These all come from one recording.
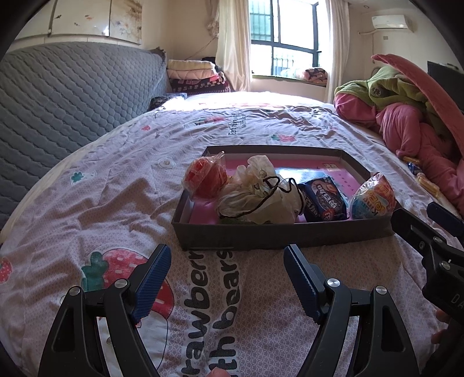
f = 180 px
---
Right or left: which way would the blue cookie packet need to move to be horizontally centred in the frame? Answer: left
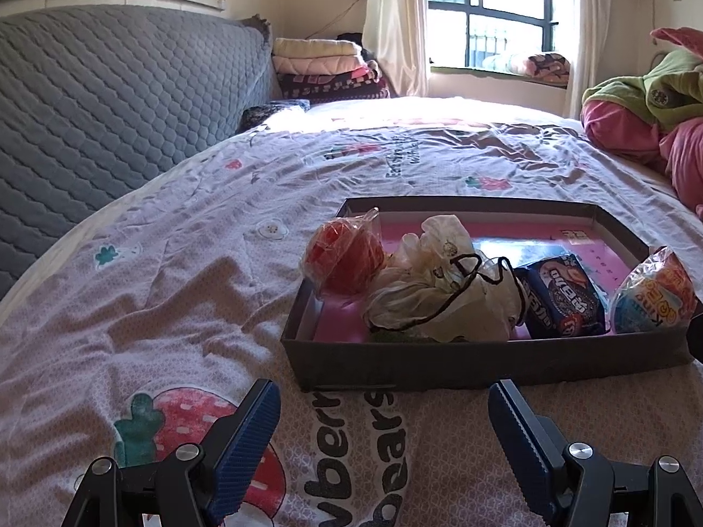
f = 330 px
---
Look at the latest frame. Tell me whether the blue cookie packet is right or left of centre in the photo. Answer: right
